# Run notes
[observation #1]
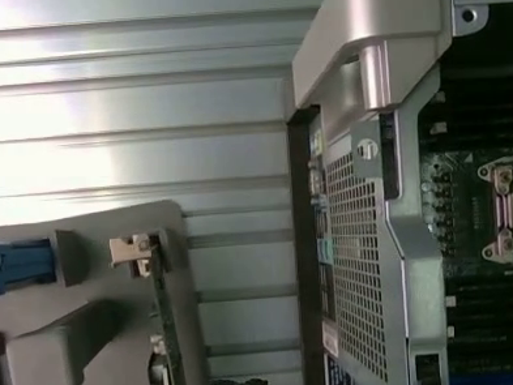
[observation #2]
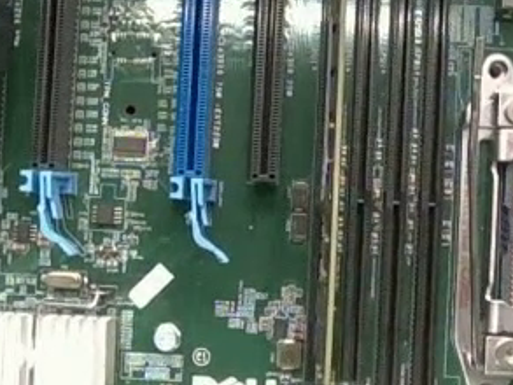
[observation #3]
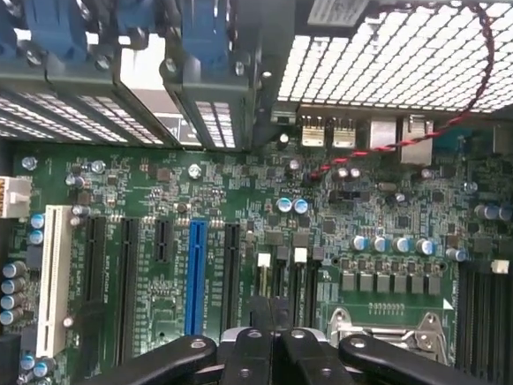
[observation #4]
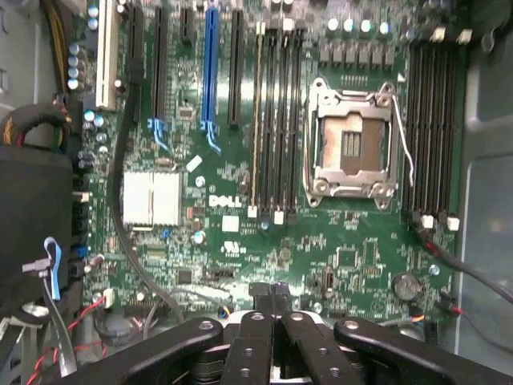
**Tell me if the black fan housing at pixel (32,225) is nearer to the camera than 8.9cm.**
No

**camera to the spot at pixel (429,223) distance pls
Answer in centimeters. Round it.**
24

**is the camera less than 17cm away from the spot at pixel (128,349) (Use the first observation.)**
No

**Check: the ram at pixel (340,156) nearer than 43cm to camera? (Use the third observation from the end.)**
Yes

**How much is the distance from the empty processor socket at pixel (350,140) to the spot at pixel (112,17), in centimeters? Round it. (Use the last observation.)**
21

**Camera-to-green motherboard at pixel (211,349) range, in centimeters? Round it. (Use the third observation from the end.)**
20

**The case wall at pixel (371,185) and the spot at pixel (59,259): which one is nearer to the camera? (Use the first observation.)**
case wall at pixel (371,185)

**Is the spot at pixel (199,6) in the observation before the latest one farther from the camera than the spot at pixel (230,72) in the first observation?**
No

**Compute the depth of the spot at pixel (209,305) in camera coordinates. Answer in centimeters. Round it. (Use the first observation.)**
37

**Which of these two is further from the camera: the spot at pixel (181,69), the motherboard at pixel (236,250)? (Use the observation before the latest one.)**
motherboard at pixel (236,250)

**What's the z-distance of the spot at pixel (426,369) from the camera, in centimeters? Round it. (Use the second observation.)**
19

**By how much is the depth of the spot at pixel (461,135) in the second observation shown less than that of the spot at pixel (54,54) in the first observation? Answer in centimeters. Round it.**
17

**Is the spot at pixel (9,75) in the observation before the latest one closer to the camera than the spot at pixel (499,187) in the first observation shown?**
Yes

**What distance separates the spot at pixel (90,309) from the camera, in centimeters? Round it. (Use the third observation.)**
18

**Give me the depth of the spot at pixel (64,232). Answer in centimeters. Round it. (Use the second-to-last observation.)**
20

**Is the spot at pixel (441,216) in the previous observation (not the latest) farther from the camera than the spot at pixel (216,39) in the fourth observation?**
No

